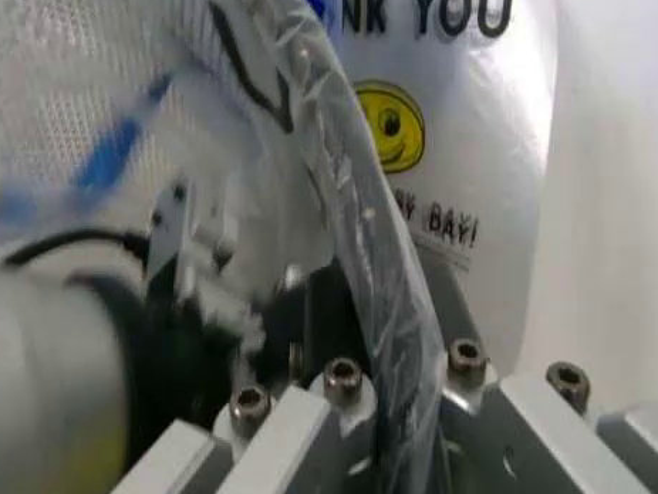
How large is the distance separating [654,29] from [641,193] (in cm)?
11.3

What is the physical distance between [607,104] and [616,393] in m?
0.24

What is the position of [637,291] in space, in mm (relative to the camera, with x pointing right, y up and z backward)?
(315, -34, -475)

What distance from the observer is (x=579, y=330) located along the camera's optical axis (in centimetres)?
49.4

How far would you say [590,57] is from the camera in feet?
1.38

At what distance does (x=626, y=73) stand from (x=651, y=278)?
0.528 feet

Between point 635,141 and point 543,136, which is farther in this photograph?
point 635,141

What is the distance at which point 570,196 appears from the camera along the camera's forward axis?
45.7 cm

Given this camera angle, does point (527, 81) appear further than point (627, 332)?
No

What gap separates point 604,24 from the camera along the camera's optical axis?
411mm

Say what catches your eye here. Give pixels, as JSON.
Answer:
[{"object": "film", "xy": [351, 186]}]

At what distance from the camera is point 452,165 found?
0.40 metres

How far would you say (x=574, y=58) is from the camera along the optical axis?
422 millimetres

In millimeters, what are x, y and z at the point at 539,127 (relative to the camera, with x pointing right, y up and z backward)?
(160, 68, -354)

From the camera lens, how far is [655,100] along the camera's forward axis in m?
0.42

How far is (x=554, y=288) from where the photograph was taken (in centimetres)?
48.5

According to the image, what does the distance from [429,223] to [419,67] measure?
0.346ft
